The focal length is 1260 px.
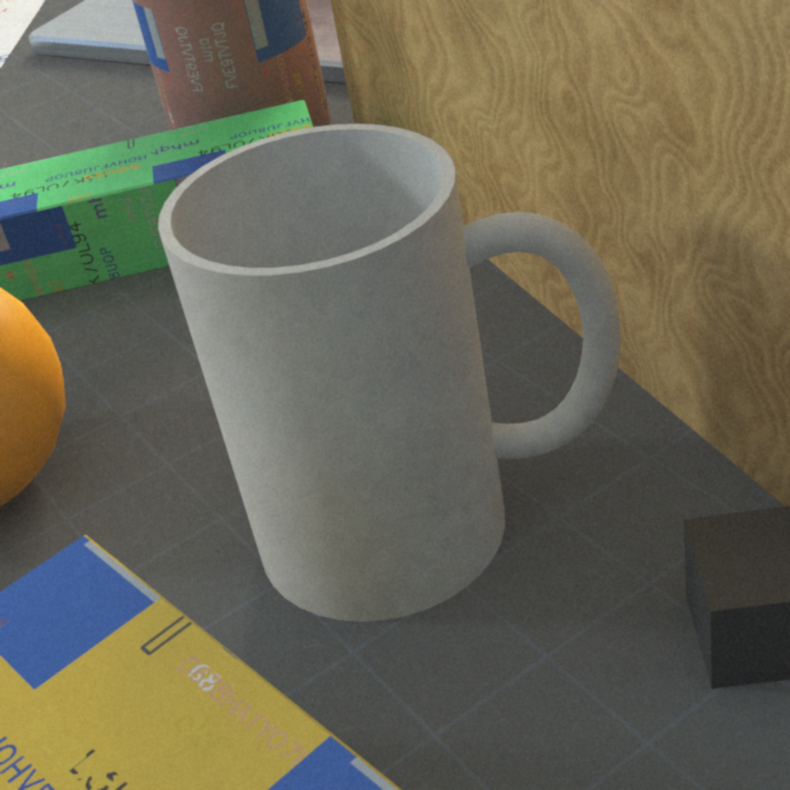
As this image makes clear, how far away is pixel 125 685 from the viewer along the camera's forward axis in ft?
0.799

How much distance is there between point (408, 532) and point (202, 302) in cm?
8.1

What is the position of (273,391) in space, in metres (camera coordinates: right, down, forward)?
(-0.029, -0.001, 0.298)

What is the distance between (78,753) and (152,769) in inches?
0.62

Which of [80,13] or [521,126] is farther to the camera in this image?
[80,13]

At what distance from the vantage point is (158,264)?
0.511 metres

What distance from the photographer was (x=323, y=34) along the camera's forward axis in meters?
0.657

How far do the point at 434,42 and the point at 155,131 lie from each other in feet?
0.722

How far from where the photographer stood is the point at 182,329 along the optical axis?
0.475 m

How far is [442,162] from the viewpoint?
1.002 feet

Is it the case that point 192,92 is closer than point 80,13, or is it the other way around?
point 192,92

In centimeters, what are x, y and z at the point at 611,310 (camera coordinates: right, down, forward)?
(5.5, -2.1, 32.2)

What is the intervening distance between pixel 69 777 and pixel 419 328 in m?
0.126

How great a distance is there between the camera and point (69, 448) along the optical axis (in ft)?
1.399

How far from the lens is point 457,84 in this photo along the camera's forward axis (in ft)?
1.450

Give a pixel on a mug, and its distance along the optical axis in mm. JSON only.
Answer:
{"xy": [365, 359], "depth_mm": 291}

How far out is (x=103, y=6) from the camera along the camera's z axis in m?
0.748

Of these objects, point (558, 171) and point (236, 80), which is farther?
point (236, 80)
